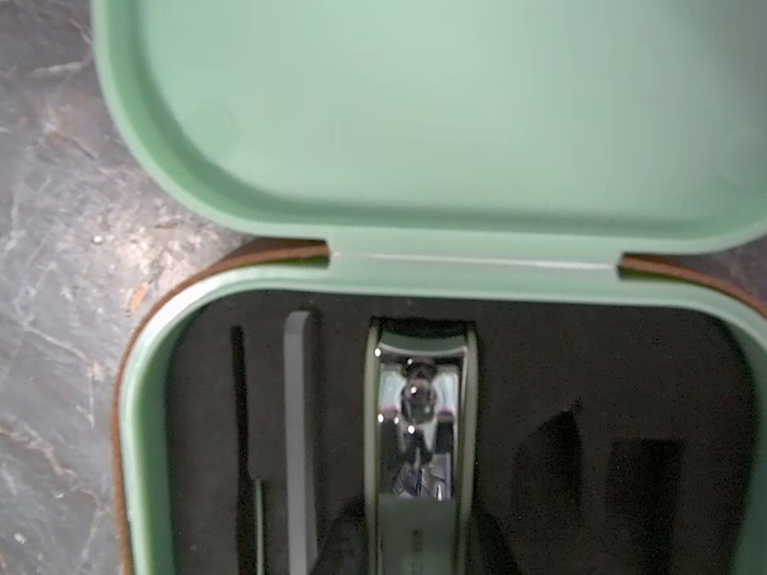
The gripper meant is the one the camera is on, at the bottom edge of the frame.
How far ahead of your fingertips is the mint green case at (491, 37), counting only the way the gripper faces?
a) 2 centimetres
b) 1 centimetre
a) 2 centimetres

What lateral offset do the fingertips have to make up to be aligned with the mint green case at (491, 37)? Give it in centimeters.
Right: 1 centimetre.

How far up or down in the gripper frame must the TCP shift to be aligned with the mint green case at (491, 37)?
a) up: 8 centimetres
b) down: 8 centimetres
a) up: 8 centimetres

